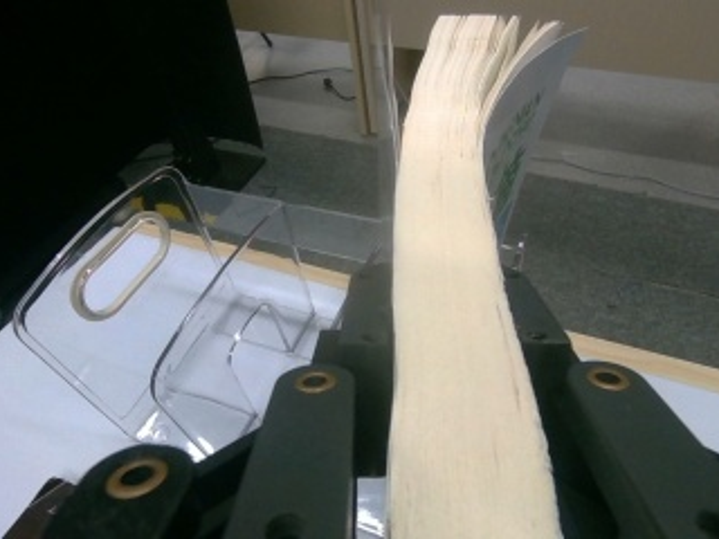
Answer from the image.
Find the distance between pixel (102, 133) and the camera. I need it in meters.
It's roughly 1.441 meters from the lens.

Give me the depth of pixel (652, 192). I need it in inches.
Pixel (652, 192) sits about 55.2 inches away.

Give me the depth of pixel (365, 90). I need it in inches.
Looks like 64.1 inches.

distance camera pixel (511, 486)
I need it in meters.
Maybe 0.059 meters.

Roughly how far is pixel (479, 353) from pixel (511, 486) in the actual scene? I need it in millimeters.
Approximately 20 millimeters.

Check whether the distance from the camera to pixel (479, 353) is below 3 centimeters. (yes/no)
no

